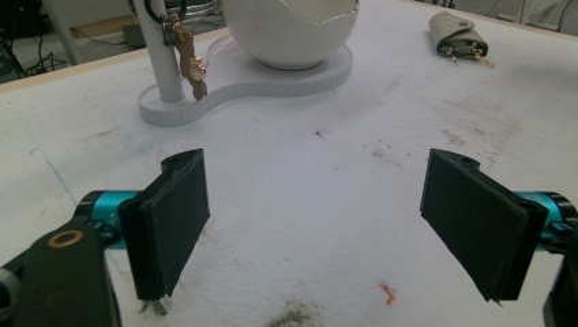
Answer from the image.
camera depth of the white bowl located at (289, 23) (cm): 25
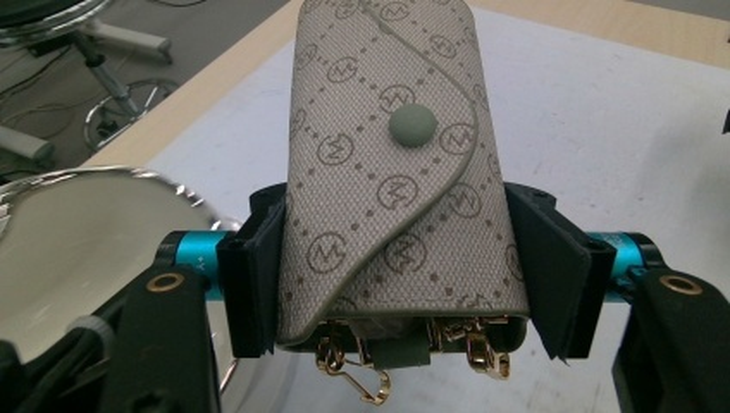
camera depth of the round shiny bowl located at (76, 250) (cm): 18
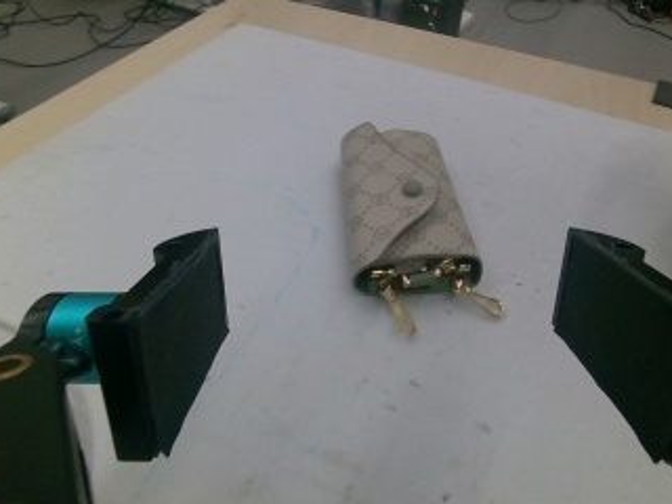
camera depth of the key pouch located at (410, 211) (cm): 22
